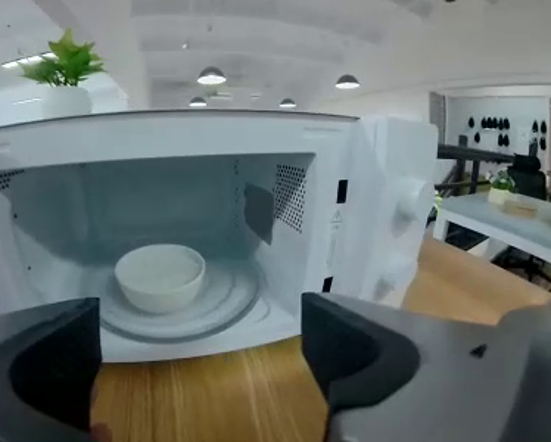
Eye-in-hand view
What distance separates the white bowl at column 159, row 276 from the camera? -> ~216 mm
Okay, the round turntable at column 237, row 308 versus the spot at column 84, row 181: which one's closer to the camera? -> the round turntable at column 237, row 308
What is the depth value of the spot at column 121, row 202? -> ~349 mm
Taking the spot at column 374, row 239 as the closer one, how much farther is the spot at column 196, row 40? -> ~3412 mm
Along the viewing direction, how far away is the spot at column 105, row 123? -> ~110 mm
